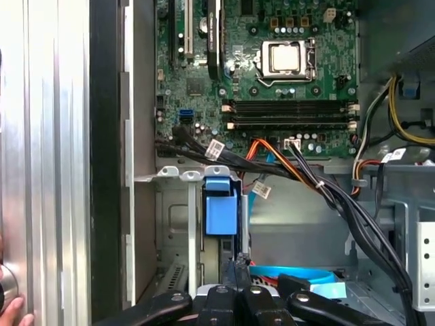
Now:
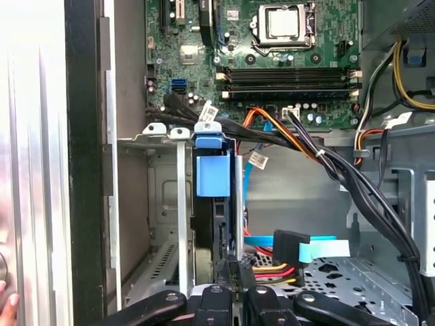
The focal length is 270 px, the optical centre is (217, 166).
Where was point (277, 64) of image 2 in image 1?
[279, 96]
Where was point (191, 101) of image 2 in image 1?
[197, 131]
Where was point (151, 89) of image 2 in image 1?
[160, 119]
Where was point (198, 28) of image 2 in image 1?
[205, 62]
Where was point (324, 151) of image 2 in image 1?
[324, 183]
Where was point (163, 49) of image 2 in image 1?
[172, 81]
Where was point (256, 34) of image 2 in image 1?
[260, 67]
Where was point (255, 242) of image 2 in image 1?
[260, 271]
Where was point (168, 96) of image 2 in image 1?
[177, 128]
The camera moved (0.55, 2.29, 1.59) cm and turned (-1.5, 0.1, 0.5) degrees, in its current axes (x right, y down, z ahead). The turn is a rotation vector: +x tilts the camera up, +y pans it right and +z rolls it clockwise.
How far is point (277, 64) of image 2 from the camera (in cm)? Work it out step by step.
In image 1: (279, 96)
Lens distortion: small
With the camera's turn undone = (279, 96) rotated by (1.5, -0.1, -0.5) degrees = (278, 88)
Disparity in y = 88 - 64 = 24 px
Pixels from centre = 88 - 166 = -78 px
Depth = (focal length · move down - pixels from centre · move ahead) / disparity = (270 · 2.29 - (-78) · 1.59) / 24 = (618.3 - (-124.02)) / 24 = 742.32 / 24 = 30.9 cm
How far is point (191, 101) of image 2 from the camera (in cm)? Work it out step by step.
In image 1: (197, 131)
Lens distortion: small
With the camera's turn undone = (197, 131) rotated by (1.5, -0.1, -0.5) degrees = (196, 124)
Disparity in y = 124 - 101 = 23 px
Pixels from centre = 124 - 166 = -42 px
Depth = (focal length · move down - pixels from centre · move ahead) / disparity = (270 · 2.29 - (-42) · 1.59) / 23 = (618.3 - (-66.78)) / 23 = 685.08 / 23 = 29.8 cm
